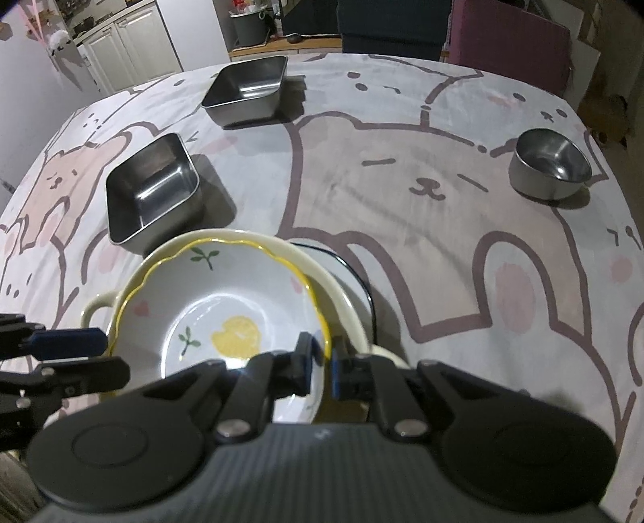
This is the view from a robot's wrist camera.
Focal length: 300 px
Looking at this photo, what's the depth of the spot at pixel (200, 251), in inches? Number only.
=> 7.1
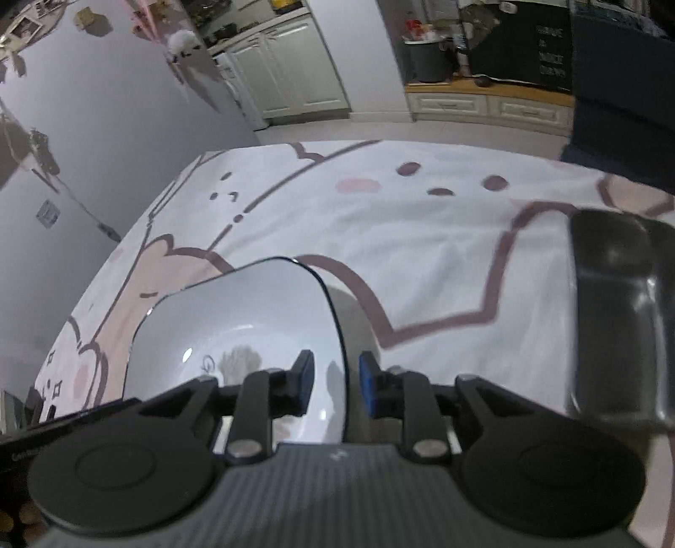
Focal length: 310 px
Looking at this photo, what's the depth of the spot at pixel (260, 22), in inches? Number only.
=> 67.8
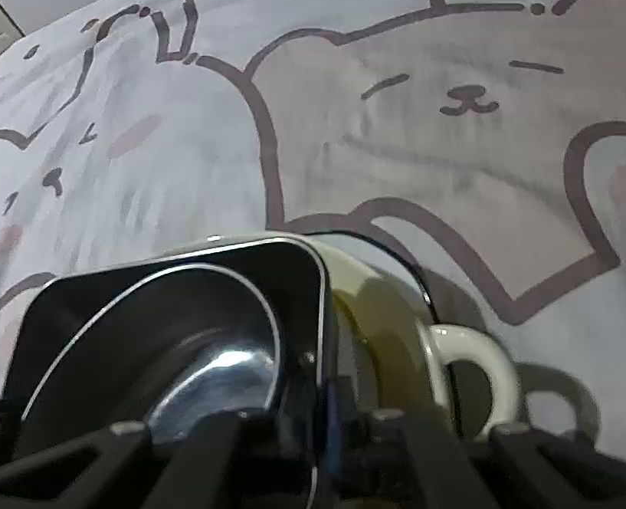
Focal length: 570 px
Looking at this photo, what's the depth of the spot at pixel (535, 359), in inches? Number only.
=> 9.6
